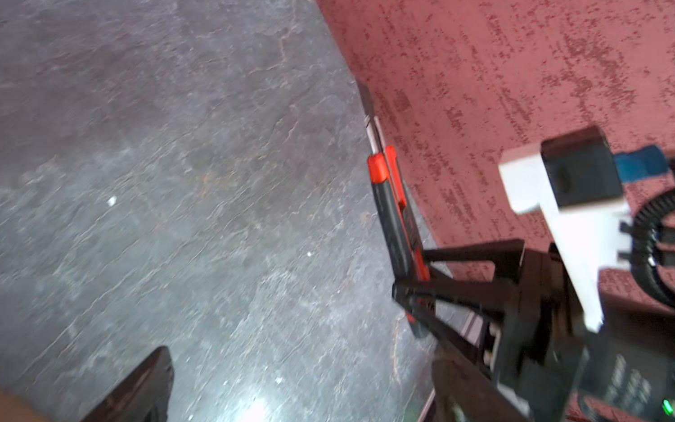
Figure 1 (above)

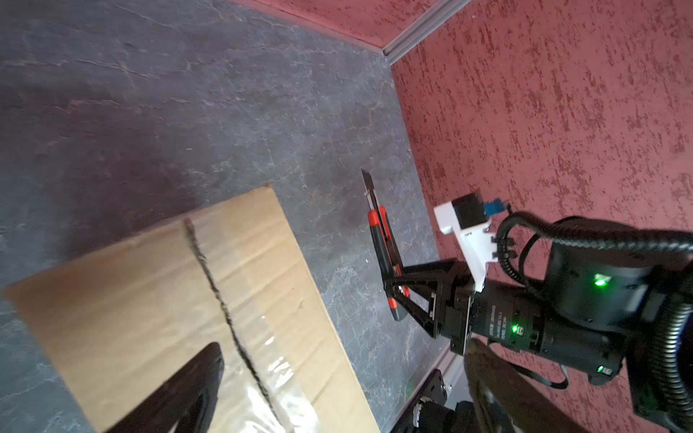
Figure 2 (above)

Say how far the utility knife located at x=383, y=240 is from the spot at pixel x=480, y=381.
roughly 0.223 m

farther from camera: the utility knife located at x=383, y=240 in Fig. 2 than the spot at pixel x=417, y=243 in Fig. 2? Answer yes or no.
no

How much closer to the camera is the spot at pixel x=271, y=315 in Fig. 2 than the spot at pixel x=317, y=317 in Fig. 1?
0.230 m

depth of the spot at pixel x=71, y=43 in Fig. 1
roughly 0.269 m

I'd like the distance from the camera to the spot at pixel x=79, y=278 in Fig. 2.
roughly 0.111 m

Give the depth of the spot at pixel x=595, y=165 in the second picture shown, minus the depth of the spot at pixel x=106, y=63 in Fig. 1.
0.175 m

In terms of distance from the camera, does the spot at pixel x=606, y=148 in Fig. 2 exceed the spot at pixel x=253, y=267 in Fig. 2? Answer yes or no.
yes

